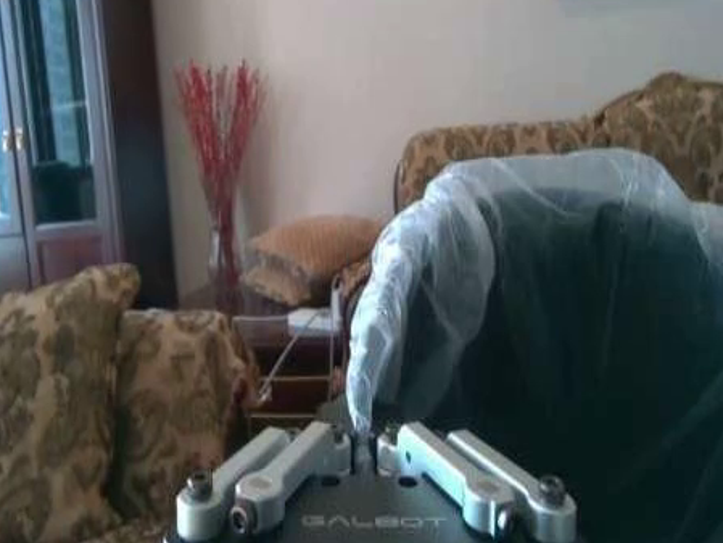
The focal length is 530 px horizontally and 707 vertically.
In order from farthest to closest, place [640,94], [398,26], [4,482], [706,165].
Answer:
[398,26] → [640,94] → [706,165] → [4,482]

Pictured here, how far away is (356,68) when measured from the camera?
2.237m

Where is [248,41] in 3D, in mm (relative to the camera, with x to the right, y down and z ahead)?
(-514, -778, 2290)

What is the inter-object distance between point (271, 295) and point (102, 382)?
1.003m

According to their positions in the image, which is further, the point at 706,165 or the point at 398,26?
the point at 398,26

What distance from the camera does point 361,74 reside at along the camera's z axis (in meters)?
2.237

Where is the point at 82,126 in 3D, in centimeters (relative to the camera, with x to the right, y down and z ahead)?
(-115.2, -44.8, 205.9)

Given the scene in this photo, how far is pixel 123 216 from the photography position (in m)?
2.072

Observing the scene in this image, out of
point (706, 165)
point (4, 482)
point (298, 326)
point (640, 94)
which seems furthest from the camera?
point (640, 94)

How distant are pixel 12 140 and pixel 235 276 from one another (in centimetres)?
102.5

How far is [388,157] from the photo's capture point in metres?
2.254

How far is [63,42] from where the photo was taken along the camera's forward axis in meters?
2.035

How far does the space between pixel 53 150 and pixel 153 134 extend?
41.1 cm

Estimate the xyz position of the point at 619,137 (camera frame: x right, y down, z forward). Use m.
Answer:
(0.894, -0.353, 1.870)

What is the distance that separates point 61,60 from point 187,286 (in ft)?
2.978

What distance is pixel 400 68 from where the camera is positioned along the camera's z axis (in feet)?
7.256

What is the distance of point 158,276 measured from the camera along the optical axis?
2309mm

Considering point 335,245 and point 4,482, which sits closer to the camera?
point 4,482

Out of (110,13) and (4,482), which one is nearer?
(4,482)

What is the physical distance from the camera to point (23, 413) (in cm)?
86.1

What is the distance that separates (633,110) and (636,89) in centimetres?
16.8

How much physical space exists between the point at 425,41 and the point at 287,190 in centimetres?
77.1

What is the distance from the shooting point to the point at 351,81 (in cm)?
224.6
